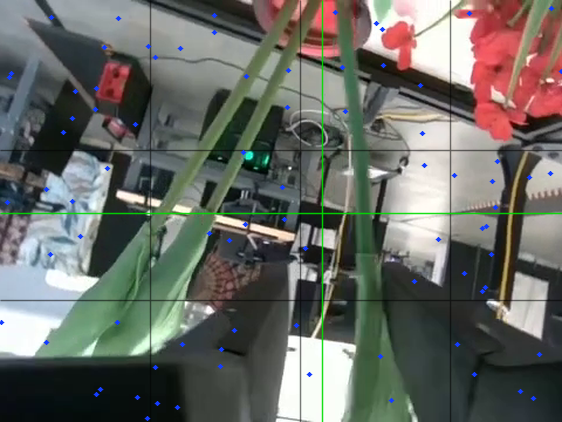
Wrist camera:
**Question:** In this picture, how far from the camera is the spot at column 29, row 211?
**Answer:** 11.4 feet

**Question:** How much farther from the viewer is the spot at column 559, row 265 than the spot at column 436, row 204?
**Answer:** 3.1 feet

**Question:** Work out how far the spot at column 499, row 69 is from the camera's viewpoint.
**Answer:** 0.7 feet

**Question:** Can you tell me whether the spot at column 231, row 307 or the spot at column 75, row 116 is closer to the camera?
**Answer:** the spot at column 231, row 307

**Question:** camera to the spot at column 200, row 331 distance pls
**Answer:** 0.2 feet

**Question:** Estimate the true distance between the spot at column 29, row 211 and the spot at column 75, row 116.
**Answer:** 3.1 feet

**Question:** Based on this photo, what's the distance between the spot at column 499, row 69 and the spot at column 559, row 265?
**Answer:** 19.9 feet

